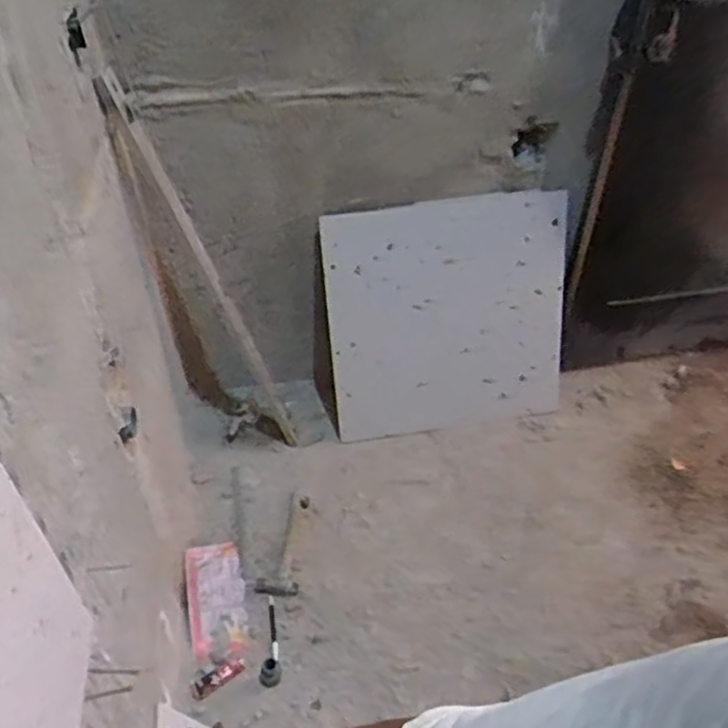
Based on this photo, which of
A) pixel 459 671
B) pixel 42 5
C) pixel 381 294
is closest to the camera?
pixel 42 5

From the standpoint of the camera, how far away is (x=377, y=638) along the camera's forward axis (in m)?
1.492

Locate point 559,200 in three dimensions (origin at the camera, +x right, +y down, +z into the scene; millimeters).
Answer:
(455, -381, 1654)

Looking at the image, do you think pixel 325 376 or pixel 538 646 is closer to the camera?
pixel 538 646

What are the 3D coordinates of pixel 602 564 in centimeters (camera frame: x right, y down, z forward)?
(52.9, 44.5, 157.2)

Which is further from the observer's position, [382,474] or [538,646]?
[382,474]

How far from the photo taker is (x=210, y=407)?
185.3 cm

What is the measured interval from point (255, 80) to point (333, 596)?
1.134 m

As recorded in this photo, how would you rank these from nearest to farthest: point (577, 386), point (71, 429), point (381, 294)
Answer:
point (71, 429) < point (381, 294) < point (577, 386)

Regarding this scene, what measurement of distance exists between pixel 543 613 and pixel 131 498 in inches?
35.02

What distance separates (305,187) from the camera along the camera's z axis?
163.4 cm

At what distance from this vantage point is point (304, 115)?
1.536 metres

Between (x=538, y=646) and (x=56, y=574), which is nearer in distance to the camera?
(x=56, y=574)

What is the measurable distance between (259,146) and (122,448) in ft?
2.492

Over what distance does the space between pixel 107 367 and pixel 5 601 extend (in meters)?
0.551

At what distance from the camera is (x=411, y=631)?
1.502m

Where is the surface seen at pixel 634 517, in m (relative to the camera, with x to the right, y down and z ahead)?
(0.628, 0.355, 1.644)

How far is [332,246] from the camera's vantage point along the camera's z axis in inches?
66.16

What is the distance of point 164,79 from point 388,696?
1.322 meters

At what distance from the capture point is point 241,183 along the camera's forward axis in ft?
5.357

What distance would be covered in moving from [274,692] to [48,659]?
0.787m

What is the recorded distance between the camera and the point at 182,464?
5.438ft

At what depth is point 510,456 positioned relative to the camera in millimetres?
1800
